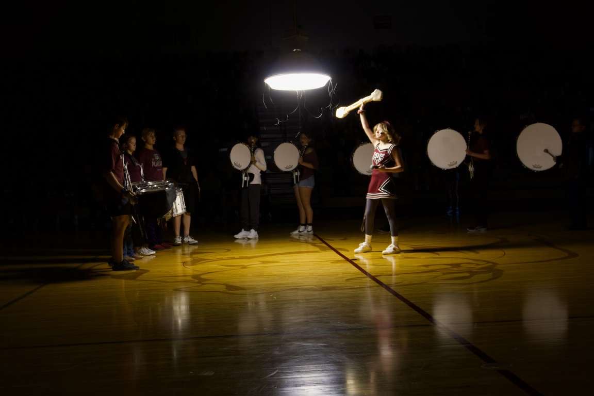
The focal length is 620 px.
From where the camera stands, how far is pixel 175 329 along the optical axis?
3.60 metres

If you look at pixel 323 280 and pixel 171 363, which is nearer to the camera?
pixel 171 363

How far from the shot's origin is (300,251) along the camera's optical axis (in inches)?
273

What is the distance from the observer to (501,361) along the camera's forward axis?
280cm

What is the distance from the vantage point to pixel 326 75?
541 centimetres

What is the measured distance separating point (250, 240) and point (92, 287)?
3.34 m

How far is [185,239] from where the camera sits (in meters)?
7.88

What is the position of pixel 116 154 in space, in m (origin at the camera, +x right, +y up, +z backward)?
(-1.63, 0.39, -5.59)

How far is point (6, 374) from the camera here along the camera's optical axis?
2.85m

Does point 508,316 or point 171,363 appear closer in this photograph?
point 171,363

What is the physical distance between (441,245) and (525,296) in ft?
9.36

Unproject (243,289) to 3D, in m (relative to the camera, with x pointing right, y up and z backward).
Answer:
(-0.41, -0.70, -4.80)

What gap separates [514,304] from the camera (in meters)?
3.97

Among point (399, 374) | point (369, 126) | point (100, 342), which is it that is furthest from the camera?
point (369, 126)

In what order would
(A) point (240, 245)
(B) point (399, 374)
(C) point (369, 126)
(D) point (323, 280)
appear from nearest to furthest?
(B) point (399, 374)
(D) point (323, 280)
(A) point (240, 245)
(C) point (369, 126)

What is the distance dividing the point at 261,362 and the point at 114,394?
27.1 inches

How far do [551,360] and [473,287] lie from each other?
1752mm

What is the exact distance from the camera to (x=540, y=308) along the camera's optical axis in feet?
12.6

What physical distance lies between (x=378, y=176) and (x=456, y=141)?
6.18 feet

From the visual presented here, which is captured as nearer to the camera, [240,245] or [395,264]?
[395,264]

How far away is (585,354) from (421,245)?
14.1 ft

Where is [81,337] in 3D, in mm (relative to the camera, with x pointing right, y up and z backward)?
(-1211, -786, -3480)

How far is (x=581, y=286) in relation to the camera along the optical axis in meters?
4.48
